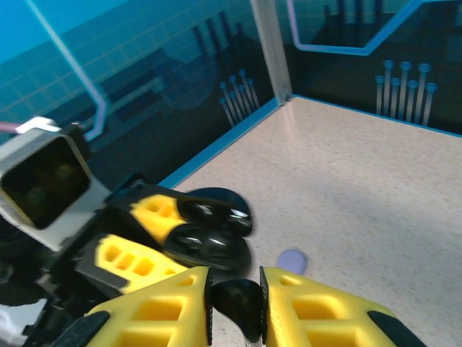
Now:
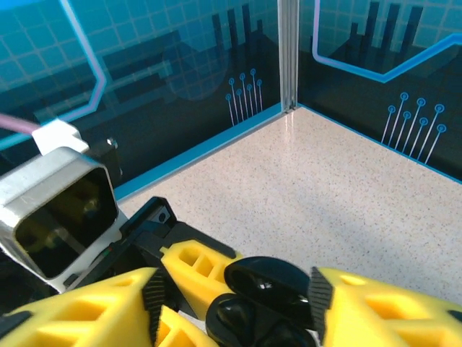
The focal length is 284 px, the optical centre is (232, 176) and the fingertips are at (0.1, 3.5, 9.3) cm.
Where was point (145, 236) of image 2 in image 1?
[121, 198]
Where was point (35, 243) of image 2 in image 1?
[20, 197]
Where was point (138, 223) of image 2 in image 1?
[117, 192]
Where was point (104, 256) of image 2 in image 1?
[90, 223]
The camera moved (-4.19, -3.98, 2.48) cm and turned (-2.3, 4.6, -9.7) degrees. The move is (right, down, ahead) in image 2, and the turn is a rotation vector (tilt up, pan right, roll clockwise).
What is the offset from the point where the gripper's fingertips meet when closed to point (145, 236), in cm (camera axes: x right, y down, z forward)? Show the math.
Same point in image 1: (121, 198)
Lens distortion: small
Without the rotation = (121, 198) rotated by (2.3, -4.6, 9.7) degrees = (93, 166)
Disparity in y = 166 - 236 = -70 px
Pixels from centre = 166 - 176 = -10 px
Depth = (focal length × move down - pixels from centre × move ahead) / disparity = (284 × (-3.98) - (-10) × 2.48) / (-70) = (-1130.32 - (-24.8)) / (-70) = -1105.52 / (-70) = 15.8 cm
Right of the camera = (x - centre x) × depth / focal length = (145 - 232) × 15.8 / 284 = -4.8 cm
Down from the camera = (y - centre y) × depth / focal length = (236 - 176) × 15.8 / 284 = 3.3 cm
From the fingertips = (right, down, depth) - fingertips = (-4.8, 3.3, 15.8) - (0.1, 3.5, 9.3) = (-4.9, -0.2, 6.5) cm
Would the fingertips close on that exact spot? no
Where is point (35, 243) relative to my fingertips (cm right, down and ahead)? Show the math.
Same point in image 1: (20, 197)
Lens distortion: small
Without the rotation = (20, 197) rotated by (2.3, -4.6, 9.7) degrees = (-17, 146)
Disparity in y = 146 - 243 = -97 px
Pixels from centre = 146 - 176 = -30 px
Depth = (focal length × move down - pixels from centre × move ahead) / disparity = (284 × (-3.98) - (-30) × 2.48) / (-97) = (-1130.32 - (-74.4)) / (-97) = -1055.92 / (-97) = 10.9 cm
Right of the camera = (x - centre x) × depth / focal length = (35 - 232) × 10.9 / 284 = -7.6 cm
Down from the camera = (y - centre y) × depth / focal length = (243 - 176) × 10.9 / 284 = 2.6 cm
From the fingertips = (right, down, depth) - fingertips = (-7.6, 2.6, 10.9) - (0.1, 3.5, 9.3) = (-7.7, -0.9, 1.6) cm
Would the fingertips close on that exact spot? no
